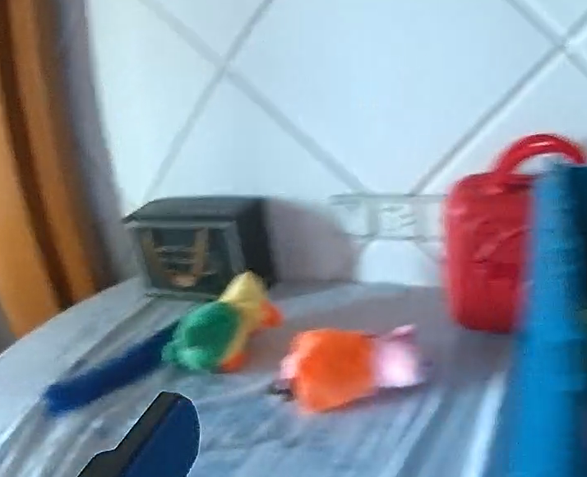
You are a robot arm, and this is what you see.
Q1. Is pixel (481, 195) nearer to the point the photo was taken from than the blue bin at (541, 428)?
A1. No

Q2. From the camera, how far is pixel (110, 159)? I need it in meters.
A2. 1.117 m

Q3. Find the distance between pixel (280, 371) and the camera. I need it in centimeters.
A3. 75.1 cm

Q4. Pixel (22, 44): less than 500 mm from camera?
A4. No

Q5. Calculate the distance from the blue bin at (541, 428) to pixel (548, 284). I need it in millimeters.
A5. 130 mm

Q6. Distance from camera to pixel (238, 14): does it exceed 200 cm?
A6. No

